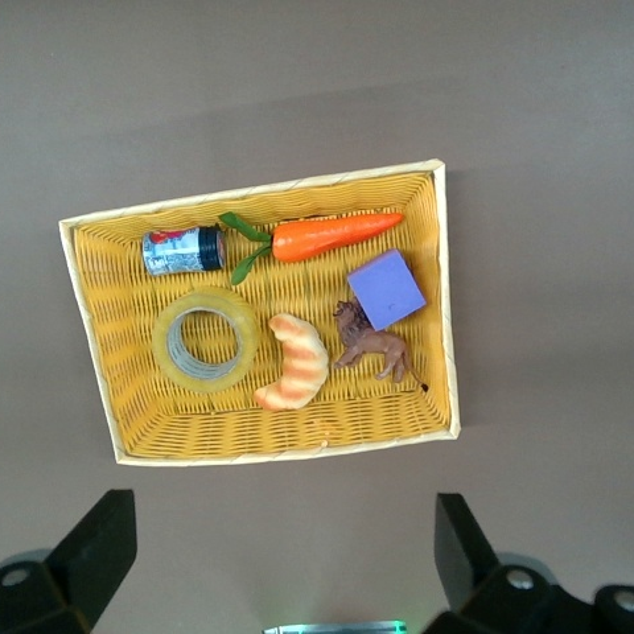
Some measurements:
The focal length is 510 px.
Would making a life-size cutout of the tape as large as the yellow basket at (x=164, y=425) really is require scaling it up? Answer: Yes.
If each were laid down on its own shelf, which would need the shorter shelf, the tape or the yellow basket at (x=164, y=425)? Answer: The tape.
Which side of the tape would you tap to send it away from the middle of the picture, right or left? Answer: Right.
Reading this photo left to right like a line of text, which comes first, the tape or the croissant? Answer: The tape.
